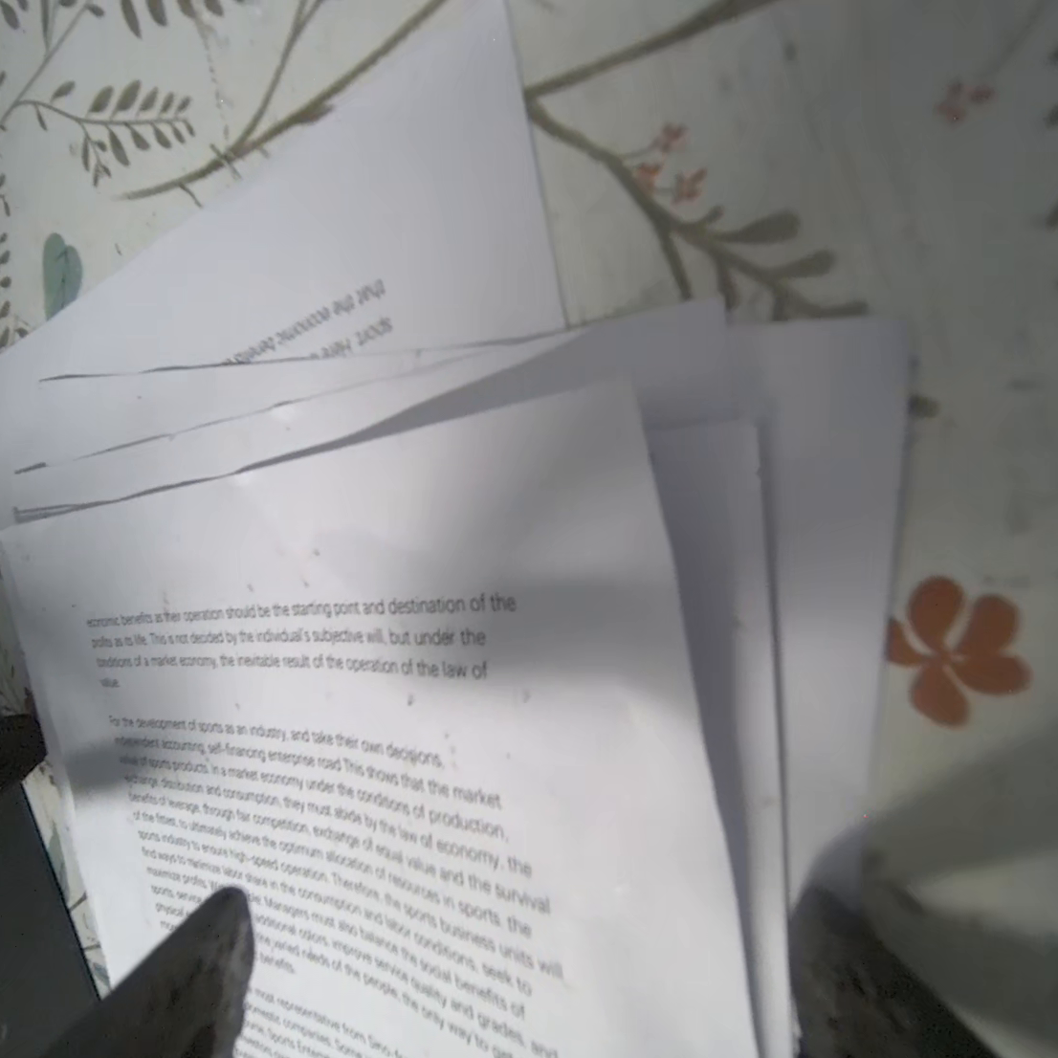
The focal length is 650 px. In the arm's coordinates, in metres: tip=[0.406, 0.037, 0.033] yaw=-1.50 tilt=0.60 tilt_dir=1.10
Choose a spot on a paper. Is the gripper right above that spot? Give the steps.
Paper: pixel (462, 829)
Where the gripper would land: (581, 844)
Offset right in the image ≈ -0.025 m
Offset up in the image ≈ -0.005 m, ignoring height (the point only appears above the landing spot because of the viewpoint)
Image right, in the arm's axes = (cos(yaw), sin(yaw)) = (cos(-1.50), sin(-1.50)) = (0.071, -0.997)
Image up, in the arm's axes = (-sin(yaw), cos(yaw)) = (0.997, 0.071)
Move = offset right · image right + offset up · image up = -0.025 · (0.071, -0.997) + (-0.005) · (0.997, 0.071) = (-0.007, 0.025) m
New position = tip + move = (0.406, 0.037) + (-0.007, 0.025) = (0.399, 0.062) m
Distance to move = √((-0.007)² + 0.025²) = 0.026 m
Lined up (within 0.02 m)? 0.026 ≥ 0.02, so no
